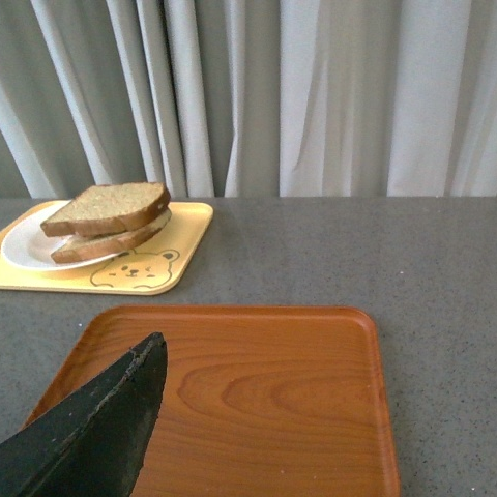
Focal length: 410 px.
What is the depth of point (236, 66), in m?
0.591
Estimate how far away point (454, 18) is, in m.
0.524
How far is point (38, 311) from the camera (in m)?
0.485
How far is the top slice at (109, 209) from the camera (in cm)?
53.3
